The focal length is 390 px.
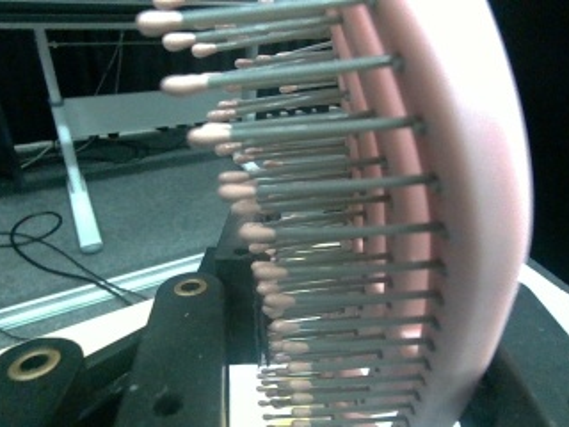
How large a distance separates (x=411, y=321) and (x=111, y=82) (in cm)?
188.3

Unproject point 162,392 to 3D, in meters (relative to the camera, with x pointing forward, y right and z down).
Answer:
(0.052, -0.017, 0.024)

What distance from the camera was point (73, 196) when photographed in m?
1.512

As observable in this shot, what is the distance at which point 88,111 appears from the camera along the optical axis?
1448 mm

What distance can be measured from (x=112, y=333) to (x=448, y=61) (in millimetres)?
407

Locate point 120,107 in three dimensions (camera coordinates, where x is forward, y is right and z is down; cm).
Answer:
(150.1, -64.0, -41.2)

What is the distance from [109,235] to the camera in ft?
4.612

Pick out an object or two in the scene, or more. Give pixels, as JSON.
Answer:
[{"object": "bristles", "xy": [328, 233]}]

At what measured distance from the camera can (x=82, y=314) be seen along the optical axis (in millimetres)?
1123

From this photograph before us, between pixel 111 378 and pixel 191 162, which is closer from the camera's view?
pixel 111 378

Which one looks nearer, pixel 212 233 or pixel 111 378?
pixel 111 378

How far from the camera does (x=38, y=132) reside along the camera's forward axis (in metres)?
1.678

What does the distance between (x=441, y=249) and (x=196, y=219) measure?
1530 millimetres

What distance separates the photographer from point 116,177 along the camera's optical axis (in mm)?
1726

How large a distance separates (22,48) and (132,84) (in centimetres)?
41.4

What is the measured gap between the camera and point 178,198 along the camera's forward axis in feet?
5.391

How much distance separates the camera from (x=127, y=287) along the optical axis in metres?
1.224

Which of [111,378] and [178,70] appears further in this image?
[178,70]
